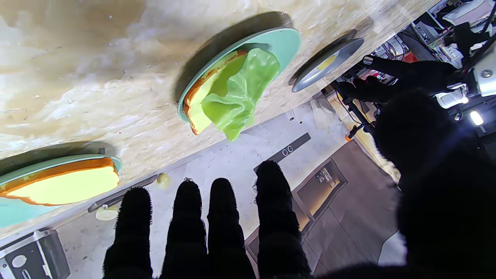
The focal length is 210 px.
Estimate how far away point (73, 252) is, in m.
0.431
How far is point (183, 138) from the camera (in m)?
0.448
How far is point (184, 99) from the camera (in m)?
0.234
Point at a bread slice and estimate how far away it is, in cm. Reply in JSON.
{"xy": [224, 69], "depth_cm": 22.0}
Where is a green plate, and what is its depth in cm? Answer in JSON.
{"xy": [278, 40], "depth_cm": 23.6}
